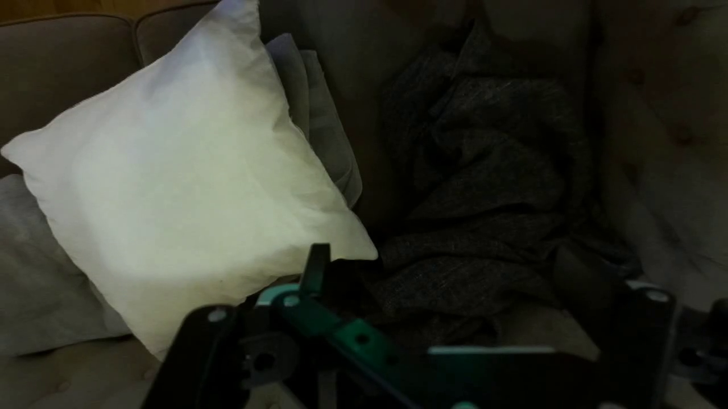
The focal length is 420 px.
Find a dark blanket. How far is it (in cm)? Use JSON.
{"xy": [483, 187], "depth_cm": 69.2}
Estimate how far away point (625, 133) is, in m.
0.697
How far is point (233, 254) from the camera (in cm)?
57.9
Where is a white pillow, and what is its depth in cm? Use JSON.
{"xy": [187, 176], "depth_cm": 54.7}
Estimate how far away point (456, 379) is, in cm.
7.8
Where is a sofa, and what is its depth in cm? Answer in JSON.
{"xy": [62, 63], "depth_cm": 74.0}
